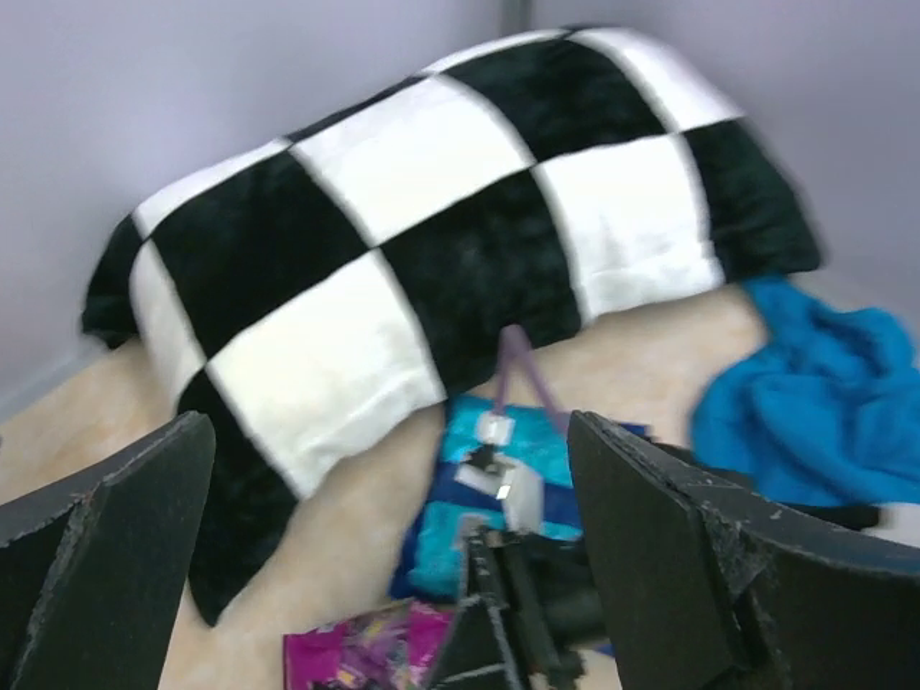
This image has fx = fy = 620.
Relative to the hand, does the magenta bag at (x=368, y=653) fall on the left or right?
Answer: left
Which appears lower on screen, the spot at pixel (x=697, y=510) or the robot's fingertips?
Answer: the spot at pixel (x=697, y=510)
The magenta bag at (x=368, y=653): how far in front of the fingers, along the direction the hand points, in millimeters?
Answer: 29
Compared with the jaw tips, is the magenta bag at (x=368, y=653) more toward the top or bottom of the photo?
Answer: bottom
